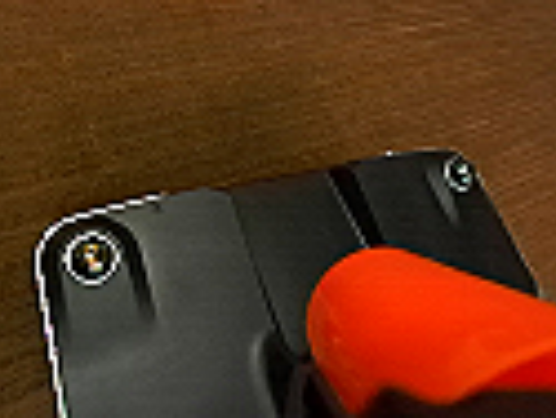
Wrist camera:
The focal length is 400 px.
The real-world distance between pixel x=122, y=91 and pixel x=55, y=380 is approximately 457 millimetres.
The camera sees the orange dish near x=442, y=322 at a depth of 113 millimetres.
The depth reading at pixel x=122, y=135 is 571 millimetres.
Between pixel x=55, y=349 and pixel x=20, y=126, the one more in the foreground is pixel x=55, y=349.
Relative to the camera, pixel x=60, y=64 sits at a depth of 691 millimetres.
